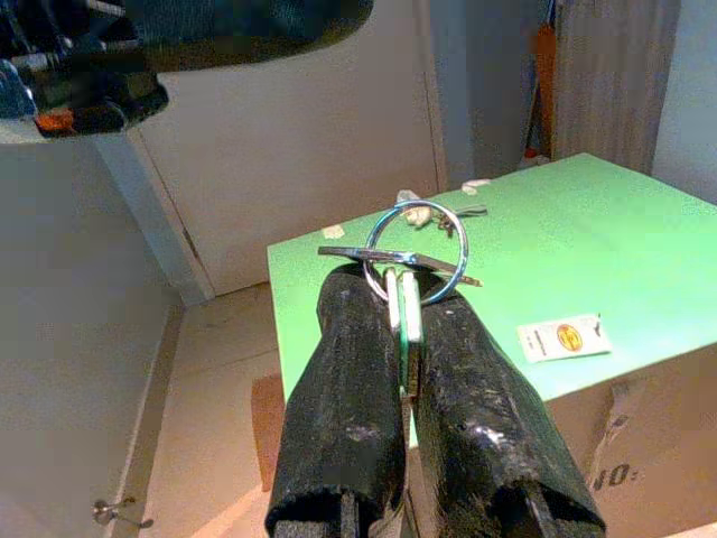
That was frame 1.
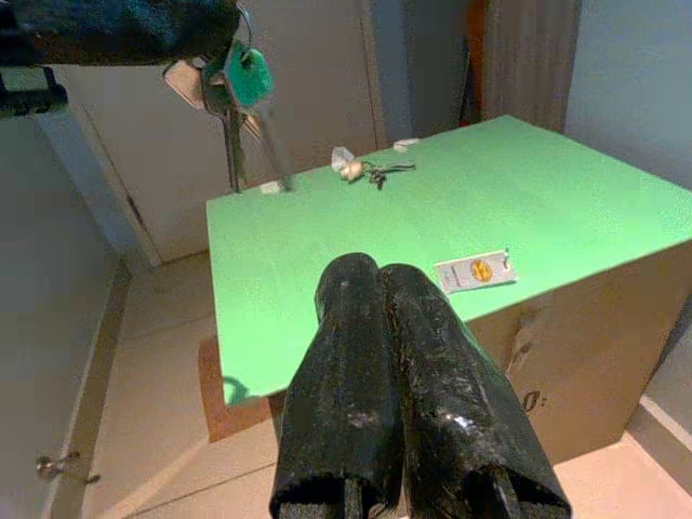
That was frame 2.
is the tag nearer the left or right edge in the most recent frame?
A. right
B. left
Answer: A
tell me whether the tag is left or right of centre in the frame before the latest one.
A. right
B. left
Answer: A
